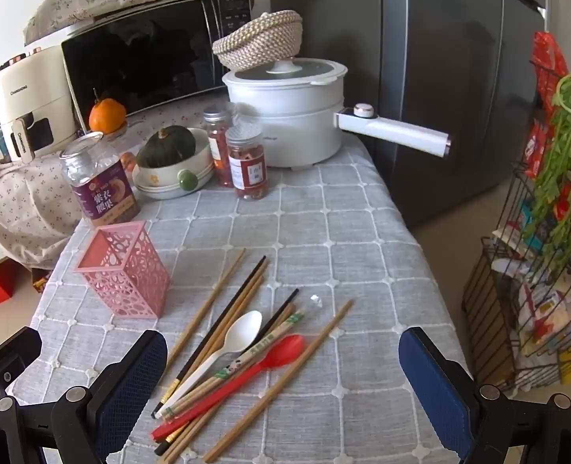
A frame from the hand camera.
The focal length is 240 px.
**Question:** what is distance between the point at (464, 446) and the point at (278, 302)
Use millimetres. A rough figure will do. Reply in plain English.
**Answer:** The 3D distance between the point at (464, 446) and the point at (278, 302) comes to 299 mm.

**Question:** Less than 380 mm between the lens and the point at (463, 221)?
**Answer:** No.

**Question:** Compute the depth of the point at (278, 302) in camera coordinates. Use millimetres. A rough figure will do. Reply in plain English.
**Answer:** The estimated depth of the point at (278, 302) from the camera is 342 mm.

**Question:** Is the point at (240, 145) or is the point at (92, 443) the farther one from the camera? Reply in plain English.
**Answer:** In terms of distance to the camera, between the point at (240, 145) and the point at (92, 443) the larger belongs to the point at (240, 145).

**Question:** closest to cam between the point at (213, 190) and the point at (202, 336)? Reply in plain English.
**Answer:** Of the point at (213, 190) and the point at (202, 336), the camera is closer to the point at (202, 336).

**Question:** Looking at this photo, what's the depth of the point at (464, 446), in millimetres? A rough figure will do. Reply in plain English.
**Answer:** From the look of it, the point at (464, 446) is 50 mm from the camera.

